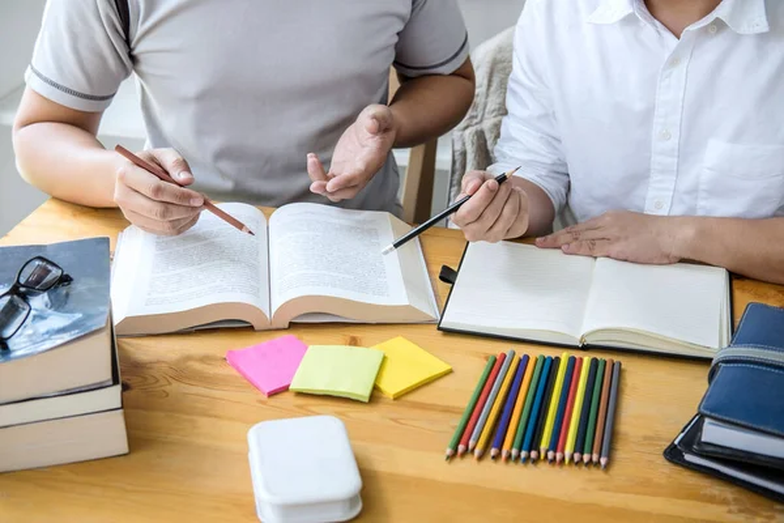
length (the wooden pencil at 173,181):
17 centimetres
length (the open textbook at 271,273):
31 centimetres
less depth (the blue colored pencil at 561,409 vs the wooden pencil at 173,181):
the blue colored pencil
